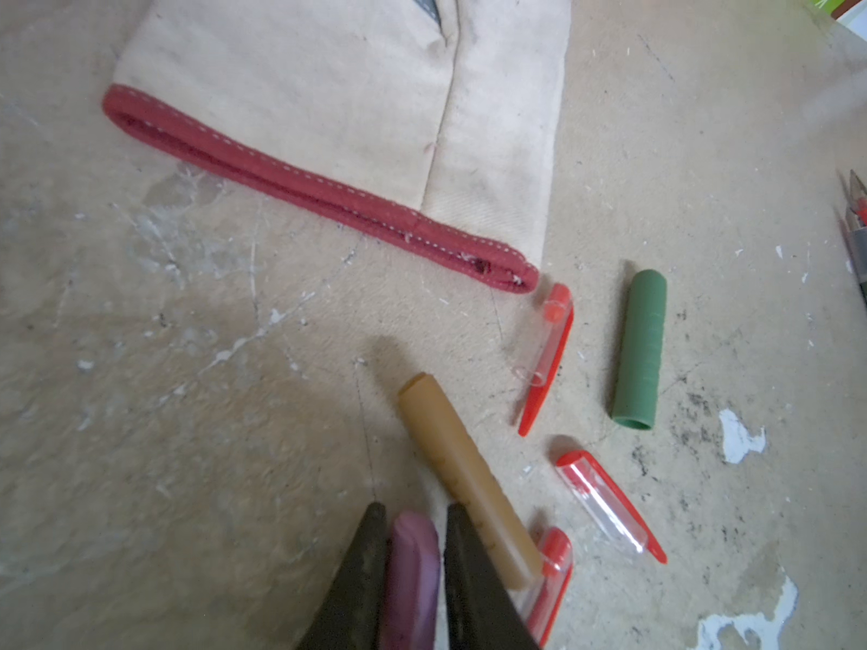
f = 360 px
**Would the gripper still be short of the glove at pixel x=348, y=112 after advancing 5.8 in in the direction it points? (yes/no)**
No.

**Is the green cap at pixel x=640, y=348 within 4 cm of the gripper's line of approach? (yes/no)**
No.

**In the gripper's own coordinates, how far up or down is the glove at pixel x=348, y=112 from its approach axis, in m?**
In gripper coordinates, the vertical correction needed to align with the glove at pixel x=348, y=112 is 0.091 m up.

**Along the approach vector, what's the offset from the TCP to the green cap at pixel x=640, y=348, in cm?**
5.2 cm along the approach axis.

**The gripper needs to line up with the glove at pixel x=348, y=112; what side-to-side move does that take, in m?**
Roughly 0.021 m to the left for the glove at pixel x=348, y=112.

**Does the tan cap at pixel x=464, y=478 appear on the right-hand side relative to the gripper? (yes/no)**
Yes.

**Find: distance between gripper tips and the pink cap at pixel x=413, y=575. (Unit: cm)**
My estimate: 1.4 cm.

